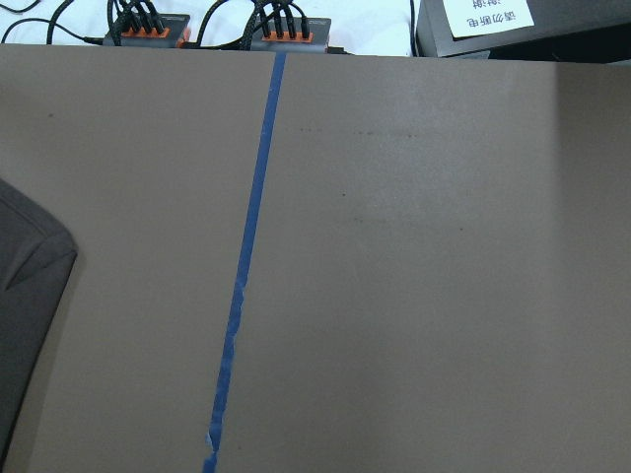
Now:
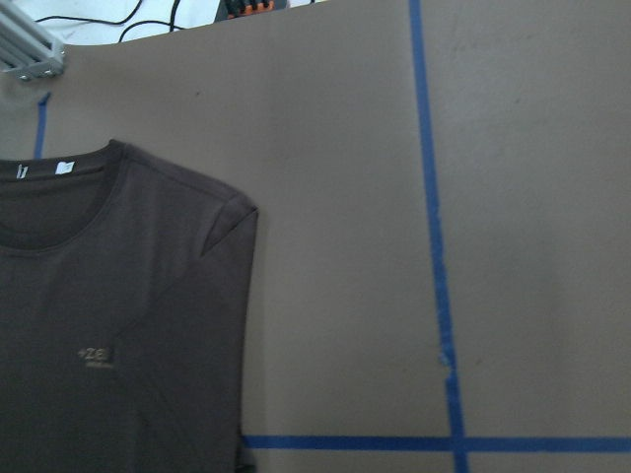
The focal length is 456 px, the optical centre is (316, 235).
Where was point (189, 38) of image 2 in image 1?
[57, 56]
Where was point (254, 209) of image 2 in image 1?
[72, 251]
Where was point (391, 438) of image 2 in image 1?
out of view
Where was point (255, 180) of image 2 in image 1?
[82, 219]
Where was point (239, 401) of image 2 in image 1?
[7, 444]
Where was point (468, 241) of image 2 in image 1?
[263, 325]
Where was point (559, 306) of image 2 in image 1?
[326, 407]
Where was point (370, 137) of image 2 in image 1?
[201, 200]
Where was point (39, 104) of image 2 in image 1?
out of view
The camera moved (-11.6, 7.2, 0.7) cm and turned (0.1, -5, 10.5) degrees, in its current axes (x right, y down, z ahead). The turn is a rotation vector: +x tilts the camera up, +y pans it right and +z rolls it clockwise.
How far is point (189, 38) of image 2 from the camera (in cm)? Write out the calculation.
Same point in image 1: (57, 56)
Lens distortion: small
Without the rotation = (57, 56) rotated by (-0.1, 5, -10.5) degrees = (81, 109)
Disparity in x = 81 - 189 = -108 px
Pixels from centre = 81 - 316 = -235 px
Depth = (focal length × move right - pixels from centre × move ahead) / disparity = (456 × (-11.6) - (-235) × 0.7) / (-108) = (-5289.6 - (-164.5)) / (-108) = -5125.1 / (-108) = 47.5 cm
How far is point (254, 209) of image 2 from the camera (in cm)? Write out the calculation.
Same point in image 1: (72, 251)
Lens distortion: small
Without the rotation = (72, 251) rotated by (-0.1, 5, -10.5) degrees = (127, 290)
Disparity in x = 127 - 254 = -127 px
Pixels from centre = 127 - 316 = -189 px
Depth = (focal length × move right - pixels from centre × move ahead) / disparity = (456 × (-11.6) - (-189) × 0.7) / (-127) = (-5289.6 - (-132.3)) / (-127) = -5157.3 / (-127) = 40.6 cm
